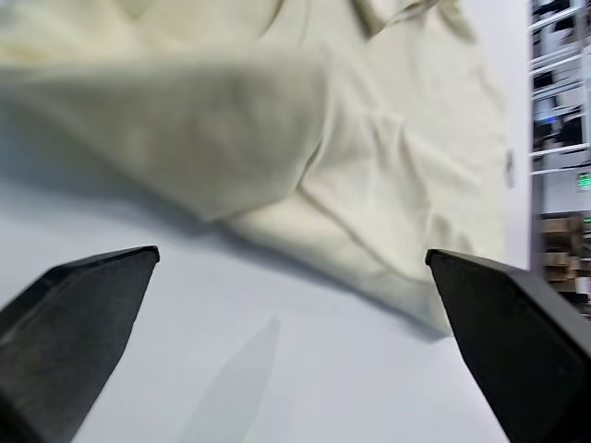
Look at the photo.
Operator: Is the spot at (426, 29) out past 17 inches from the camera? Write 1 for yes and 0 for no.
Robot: 0
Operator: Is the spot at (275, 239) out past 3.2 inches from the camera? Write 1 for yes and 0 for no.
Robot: 1
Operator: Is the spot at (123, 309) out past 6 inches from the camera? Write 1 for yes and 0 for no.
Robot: 0
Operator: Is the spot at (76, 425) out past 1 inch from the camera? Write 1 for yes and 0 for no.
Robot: 1
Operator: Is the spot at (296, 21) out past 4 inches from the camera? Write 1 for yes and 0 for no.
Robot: 1
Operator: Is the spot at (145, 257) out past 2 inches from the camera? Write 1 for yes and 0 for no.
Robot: 1
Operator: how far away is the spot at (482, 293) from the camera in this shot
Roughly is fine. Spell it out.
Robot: three inches
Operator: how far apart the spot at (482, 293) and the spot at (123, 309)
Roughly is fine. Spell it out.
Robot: four inches
